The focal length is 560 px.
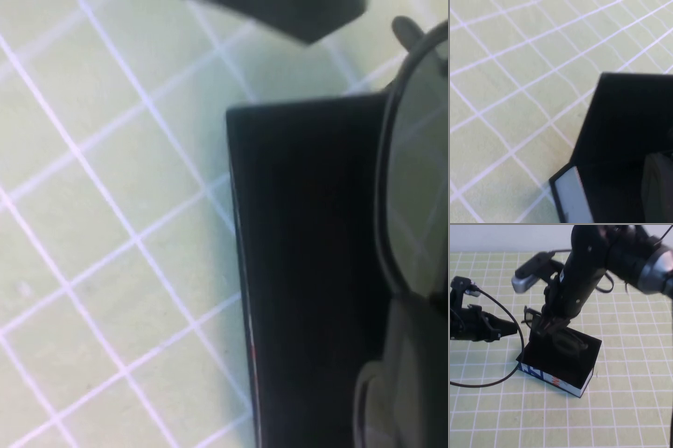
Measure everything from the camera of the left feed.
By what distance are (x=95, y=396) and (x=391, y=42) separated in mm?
206

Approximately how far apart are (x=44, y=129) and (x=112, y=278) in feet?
0.24

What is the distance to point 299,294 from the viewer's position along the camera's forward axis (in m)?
0.23

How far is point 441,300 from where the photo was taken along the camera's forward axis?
4.43 inches

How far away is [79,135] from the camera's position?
0.26 m

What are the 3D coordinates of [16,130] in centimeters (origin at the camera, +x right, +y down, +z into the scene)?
(-9.4, -4.3, 26.1)

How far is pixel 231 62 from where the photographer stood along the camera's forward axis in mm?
255

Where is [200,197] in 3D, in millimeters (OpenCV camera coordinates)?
(-11, -12, 256)

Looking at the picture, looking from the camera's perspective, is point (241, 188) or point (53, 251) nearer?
point (241, 188)

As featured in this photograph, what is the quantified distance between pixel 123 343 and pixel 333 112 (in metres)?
0.14

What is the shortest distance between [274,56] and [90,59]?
83 mm

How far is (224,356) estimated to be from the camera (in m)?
0.26

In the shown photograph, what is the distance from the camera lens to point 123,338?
0.26m

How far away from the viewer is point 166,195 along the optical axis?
0.26 m

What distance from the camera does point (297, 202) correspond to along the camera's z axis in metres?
0.23

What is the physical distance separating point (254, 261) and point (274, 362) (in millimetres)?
44

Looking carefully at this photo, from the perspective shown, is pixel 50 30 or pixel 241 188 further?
pixel 50 30

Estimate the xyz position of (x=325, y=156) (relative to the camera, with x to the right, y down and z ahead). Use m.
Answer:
(0.042, -0.028, 0.233)

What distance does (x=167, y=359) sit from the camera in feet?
0.85

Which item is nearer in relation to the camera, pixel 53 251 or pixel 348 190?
pixel 348 190

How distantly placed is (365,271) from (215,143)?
3.40 inches
